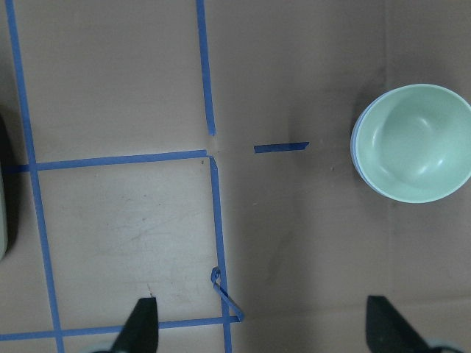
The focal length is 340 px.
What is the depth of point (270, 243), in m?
0.47
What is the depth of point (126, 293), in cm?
48.0
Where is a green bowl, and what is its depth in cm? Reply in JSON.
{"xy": [415, 143], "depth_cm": 44.8}
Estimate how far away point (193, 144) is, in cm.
45.6
